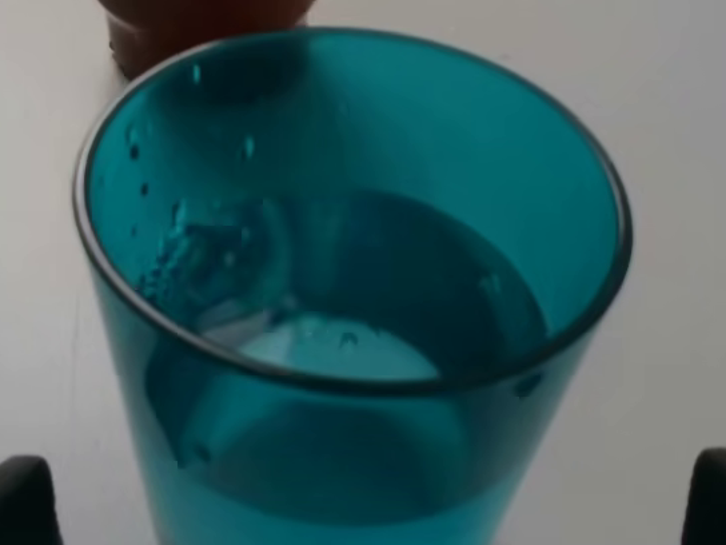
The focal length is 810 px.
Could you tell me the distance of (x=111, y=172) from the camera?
11.1 centimetres

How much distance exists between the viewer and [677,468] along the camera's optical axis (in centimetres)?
20.3

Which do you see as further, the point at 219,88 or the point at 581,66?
the point at 581,66

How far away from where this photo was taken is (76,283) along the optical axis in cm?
22.0

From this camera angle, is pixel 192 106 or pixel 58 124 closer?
pixel 192 106

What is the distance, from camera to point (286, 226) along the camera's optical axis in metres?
0.15

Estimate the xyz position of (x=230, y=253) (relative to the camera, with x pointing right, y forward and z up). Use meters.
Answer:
(-0.024, 0.147, 0.004)

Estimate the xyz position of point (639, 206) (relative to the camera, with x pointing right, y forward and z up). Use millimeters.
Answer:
(90, 268, 22)

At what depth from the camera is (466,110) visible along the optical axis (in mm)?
133

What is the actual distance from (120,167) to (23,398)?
0.10m

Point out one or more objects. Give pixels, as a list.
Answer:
- teal cup [322, 456]

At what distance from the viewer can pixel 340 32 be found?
0.13 metres

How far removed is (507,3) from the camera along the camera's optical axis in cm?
35.1

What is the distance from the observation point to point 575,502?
7.62 inches

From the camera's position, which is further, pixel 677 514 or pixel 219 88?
pixel 677 514

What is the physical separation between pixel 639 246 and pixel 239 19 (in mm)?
145

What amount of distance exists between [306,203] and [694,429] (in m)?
0.12

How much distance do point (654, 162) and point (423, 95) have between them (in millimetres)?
176
